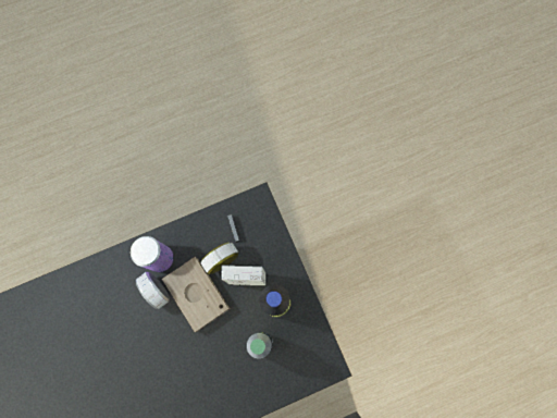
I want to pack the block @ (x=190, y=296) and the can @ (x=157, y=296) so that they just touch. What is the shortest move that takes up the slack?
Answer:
0.9 cm.
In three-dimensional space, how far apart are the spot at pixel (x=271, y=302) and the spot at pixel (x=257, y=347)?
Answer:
9.4 cm.
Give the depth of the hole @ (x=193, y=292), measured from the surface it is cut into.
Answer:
1.0 cm.
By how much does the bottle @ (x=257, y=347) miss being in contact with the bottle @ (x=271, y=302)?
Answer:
4.1 cm.
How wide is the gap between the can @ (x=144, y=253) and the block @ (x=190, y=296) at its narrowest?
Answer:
1.9 cm.
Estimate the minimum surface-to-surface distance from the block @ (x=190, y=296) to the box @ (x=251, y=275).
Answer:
3.1 cm.
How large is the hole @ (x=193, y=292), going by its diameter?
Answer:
4.5 cm.
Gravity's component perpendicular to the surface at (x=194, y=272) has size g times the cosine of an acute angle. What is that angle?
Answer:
0 degrees.
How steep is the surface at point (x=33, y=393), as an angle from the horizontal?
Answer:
0 degrees.
